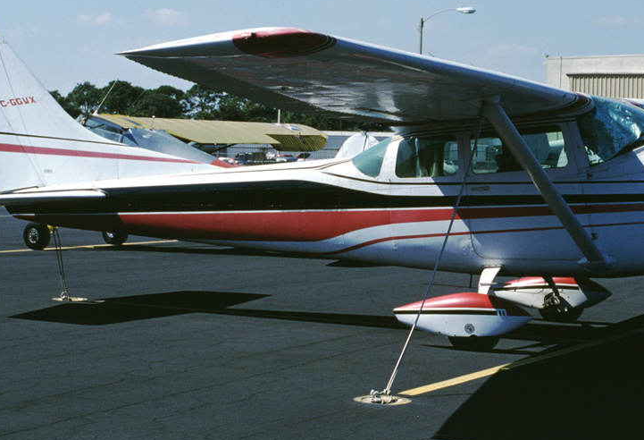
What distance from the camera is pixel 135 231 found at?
9.81 meters

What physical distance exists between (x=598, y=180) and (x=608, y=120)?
58 centimetres

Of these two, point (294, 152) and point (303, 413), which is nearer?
point (303, 413)

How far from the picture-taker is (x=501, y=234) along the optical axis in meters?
7.48

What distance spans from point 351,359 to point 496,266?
1608 millimetres

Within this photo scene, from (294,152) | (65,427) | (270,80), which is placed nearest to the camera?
(65,427)

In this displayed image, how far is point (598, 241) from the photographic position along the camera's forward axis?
23.1 ft

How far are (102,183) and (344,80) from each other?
448cm

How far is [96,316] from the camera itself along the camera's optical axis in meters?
9.18

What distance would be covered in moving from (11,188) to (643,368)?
7.44 meters

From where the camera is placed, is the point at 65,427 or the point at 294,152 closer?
the point at 65,427

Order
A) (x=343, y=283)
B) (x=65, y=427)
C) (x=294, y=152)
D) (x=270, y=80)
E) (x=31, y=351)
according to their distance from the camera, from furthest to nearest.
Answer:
(x=294, y=152), (x=343, y=283), (x=31, y=351), (x=270, y=80), (x=65, y=427)

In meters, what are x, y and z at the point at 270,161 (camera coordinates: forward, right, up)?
(47.71, -2.90, 3.33)

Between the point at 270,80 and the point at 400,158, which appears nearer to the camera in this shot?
the point at 270,80

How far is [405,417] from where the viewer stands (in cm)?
537

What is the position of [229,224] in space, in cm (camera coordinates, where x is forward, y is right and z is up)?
(905, -98, -4)

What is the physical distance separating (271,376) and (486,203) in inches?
99.2

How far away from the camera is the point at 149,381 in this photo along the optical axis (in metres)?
6.38

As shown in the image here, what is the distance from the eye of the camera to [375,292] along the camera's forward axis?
35.9 feet

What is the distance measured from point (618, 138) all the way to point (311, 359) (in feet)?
10.7

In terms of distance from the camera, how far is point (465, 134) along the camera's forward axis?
766 centimetres

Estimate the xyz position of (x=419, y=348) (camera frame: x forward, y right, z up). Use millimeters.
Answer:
(7560, 881, -1155)

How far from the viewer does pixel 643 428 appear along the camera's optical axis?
497 centimetres
